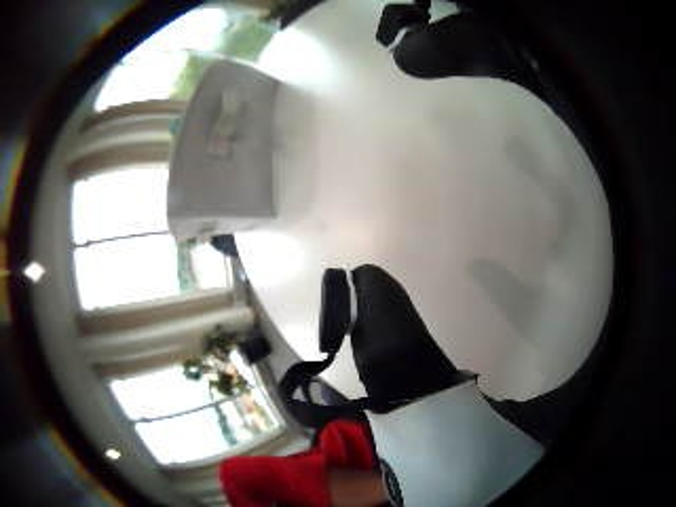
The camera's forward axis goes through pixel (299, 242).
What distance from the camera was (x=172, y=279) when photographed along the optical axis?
2054 mm

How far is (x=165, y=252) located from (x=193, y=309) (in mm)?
948

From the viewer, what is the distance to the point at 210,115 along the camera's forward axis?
0.656 feet

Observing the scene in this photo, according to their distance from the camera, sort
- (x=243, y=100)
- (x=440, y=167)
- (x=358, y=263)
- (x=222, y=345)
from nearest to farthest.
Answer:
(x=440, y=167) < (x=358, y=263) < (x=243, y=100) < (x=222, y=345)

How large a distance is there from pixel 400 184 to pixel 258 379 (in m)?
3.080

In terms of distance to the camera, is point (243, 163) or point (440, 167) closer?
point (440, 167)

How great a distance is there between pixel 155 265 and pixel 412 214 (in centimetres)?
285.8

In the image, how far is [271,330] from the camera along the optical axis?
75.76 inches

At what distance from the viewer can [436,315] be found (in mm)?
107

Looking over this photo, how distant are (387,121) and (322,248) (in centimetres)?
16.3

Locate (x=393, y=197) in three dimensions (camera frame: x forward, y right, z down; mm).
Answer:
(134, 85, -42)

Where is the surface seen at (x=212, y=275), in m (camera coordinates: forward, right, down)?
(2.533, -1.497, 0.553)

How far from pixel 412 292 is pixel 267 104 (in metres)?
0.390

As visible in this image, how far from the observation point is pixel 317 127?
193 millimetres

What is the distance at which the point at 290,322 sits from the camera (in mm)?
284

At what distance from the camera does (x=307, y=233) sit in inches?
9.02

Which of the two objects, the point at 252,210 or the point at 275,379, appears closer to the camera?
the point at 252,210

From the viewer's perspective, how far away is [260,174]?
0.269m

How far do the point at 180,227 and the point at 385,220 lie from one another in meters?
0.282

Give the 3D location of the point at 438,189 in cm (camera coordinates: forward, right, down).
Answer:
(10.3, 11.1, -4.4)

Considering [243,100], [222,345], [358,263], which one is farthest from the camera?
[222,345]

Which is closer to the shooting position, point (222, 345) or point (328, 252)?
point (328, 252)

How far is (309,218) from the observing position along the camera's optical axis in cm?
22.3
